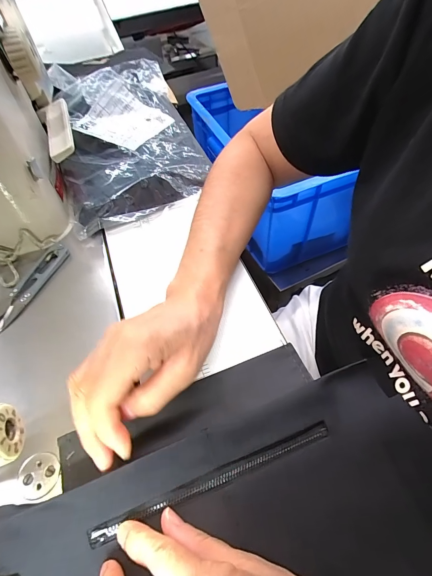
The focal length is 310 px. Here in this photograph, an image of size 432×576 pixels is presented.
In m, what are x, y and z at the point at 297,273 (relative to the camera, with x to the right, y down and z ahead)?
(0.160, -0.029, 0.608)

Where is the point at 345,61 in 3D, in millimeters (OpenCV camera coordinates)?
(99, -172, 236)

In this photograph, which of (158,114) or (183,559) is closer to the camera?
(183,559)

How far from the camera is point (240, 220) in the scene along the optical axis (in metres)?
0.28

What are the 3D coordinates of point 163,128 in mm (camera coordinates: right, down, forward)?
(-65, -199, 386)

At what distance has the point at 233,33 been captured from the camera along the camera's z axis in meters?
0.63

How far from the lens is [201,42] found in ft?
7.23

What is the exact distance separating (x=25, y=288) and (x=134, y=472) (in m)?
0.20

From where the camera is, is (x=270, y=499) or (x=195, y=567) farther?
(x=270, y=499)

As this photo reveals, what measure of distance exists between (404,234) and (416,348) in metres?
0.08

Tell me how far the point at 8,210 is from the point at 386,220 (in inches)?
12.52

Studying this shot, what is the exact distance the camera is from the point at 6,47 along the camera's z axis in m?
0.26

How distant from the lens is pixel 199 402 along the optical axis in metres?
0.23

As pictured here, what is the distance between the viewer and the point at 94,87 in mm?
378

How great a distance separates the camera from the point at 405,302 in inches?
8.30

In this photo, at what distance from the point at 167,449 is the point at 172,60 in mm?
2655

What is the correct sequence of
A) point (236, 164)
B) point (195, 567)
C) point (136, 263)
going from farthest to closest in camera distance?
1. point (136, 263)
2. point (236, 164)
3. point (195, 567)

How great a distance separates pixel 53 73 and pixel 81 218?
0.960 feet

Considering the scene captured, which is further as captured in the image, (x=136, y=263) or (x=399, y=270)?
(x=136, y=263)

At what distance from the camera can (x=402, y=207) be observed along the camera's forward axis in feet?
0.68

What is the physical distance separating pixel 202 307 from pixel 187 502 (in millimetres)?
122

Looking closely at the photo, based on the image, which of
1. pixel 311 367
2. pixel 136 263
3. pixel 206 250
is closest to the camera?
pixel 206 250

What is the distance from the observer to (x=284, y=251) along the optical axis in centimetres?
58.2
